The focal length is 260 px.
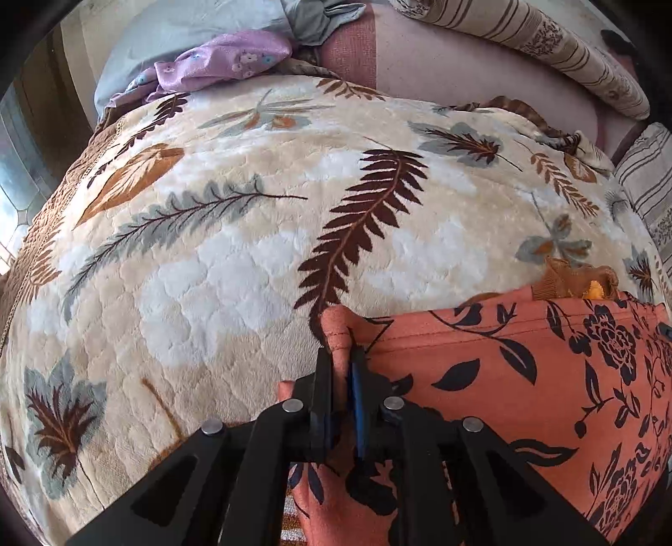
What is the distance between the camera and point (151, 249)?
0.535 ft

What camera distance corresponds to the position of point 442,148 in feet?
0.805

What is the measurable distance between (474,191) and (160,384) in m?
0.290

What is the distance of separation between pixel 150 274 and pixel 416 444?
0.189 meters

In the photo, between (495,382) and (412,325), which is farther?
(412,325)

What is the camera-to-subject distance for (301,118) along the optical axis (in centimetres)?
26.5

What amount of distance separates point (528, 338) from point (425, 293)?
2.83 inches

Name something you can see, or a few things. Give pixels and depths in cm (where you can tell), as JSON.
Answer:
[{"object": "plush leaf-print blanket", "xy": [235, 269], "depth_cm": 15.7}, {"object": "striped bolster", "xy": [524, 42]}, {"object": "pale blue-grey pillow", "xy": [181, 30]}, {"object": "orange floral garment", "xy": [524, 378], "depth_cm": 10.0}]

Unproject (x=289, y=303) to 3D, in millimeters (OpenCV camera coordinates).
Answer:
(-26, 8, 148)

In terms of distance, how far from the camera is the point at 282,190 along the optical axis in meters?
0.194

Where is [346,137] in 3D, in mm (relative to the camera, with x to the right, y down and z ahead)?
(13, -160, 239)

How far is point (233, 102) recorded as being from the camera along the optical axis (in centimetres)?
28.5

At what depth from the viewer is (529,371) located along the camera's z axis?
0.102 metres

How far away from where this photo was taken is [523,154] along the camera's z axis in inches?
10.69

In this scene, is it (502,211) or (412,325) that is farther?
(502,211)

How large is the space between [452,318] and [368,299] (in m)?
0.050

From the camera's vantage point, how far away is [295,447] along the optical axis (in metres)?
0.064

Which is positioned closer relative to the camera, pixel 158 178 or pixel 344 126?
pixel 158 178
